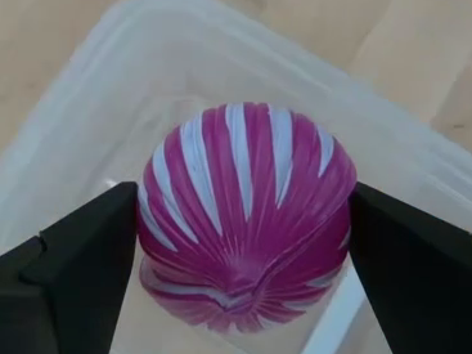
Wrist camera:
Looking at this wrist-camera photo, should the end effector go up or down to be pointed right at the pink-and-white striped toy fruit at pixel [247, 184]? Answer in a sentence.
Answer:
Seen from the hand camera, aiming at the pink-and-white striped toy fruit calls for a shift up.
